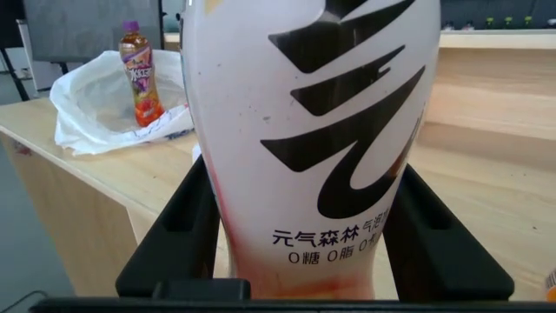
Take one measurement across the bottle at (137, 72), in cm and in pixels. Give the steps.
Physical span ≈ 5.5 cm
Endpoints: (128, 75), (154, 69)
Span in pixels = √((154 − 128)² + (75 − 69)²) = 27 px
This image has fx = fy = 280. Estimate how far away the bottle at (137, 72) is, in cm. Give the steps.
Distance = focal length × physical span ÷ span in pixels = 280 × 5.5 ÷ 27 = 57.0 cm
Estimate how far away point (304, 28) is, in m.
0.053
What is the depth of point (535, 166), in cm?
42.3
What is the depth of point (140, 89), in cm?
61.8
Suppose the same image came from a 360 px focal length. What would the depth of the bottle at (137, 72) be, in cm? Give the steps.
Distance = focal length × physical span ÷ span in pixels = 360 × 5.5 ÷ 27 = 73.3 cm
